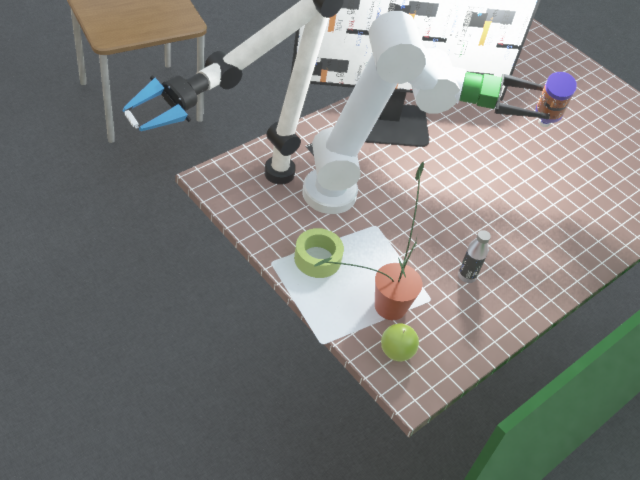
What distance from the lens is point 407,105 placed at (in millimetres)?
2357

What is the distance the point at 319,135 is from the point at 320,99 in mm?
1640

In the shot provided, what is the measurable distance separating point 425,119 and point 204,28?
1148 mm

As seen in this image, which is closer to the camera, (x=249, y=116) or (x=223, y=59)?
(x=223, y=59)

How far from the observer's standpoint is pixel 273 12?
3.980 meters

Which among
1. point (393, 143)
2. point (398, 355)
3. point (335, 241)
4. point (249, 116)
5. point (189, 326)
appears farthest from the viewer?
point (249, 116)

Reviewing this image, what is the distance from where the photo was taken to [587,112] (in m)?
2.454

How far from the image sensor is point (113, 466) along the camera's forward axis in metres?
2.403

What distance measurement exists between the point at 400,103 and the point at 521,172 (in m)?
0.386

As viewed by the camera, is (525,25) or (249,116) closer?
(525,25)

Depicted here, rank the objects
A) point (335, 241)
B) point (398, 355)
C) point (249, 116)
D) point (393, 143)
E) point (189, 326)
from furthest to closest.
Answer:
1. point (249, 116)
2. point (189, 326)
3. point (393, 143)
4. point (335, 241)
5. point (398, 355)

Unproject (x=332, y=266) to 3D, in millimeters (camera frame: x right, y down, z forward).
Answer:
(29, 62, 1900)

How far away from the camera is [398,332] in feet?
5.759

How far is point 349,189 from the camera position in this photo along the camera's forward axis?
207.3 centimetres

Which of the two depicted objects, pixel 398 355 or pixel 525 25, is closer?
pixel 398 355

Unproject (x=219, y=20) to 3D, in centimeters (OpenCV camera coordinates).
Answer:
(-48.2, -105.2, 388.5)

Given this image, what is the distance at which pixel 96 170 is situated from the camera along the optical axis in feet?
10.369

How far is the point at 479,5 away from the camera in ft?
6.581

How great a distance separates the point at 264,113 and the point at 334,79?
1.352 m

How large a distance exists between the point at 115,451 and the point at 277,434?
1.615 feet

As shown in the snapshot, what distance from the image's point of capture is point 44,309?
107.25 inches

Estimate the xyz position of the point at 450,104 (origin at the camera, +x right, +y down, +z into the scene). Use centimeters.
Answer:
(31.5, -32.7, 195.5)

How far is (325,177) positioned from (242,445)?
97.9 cm
